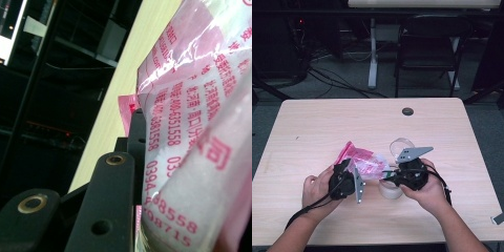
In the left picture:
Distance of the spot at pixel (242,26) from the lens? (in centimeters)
around 7.9 centimeters
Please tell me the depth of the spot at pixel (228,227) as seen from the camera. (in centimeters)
around 5.7 centimeters
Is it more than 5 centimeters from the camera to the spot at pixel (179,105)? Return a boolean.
true
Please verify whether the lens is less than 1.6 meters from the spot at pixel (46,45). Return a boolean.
true
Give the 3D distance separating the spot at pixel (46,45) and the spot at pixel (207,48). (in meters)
around 1.195 meters
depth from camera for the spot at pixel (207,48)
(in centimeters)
around 8.9 centimeters
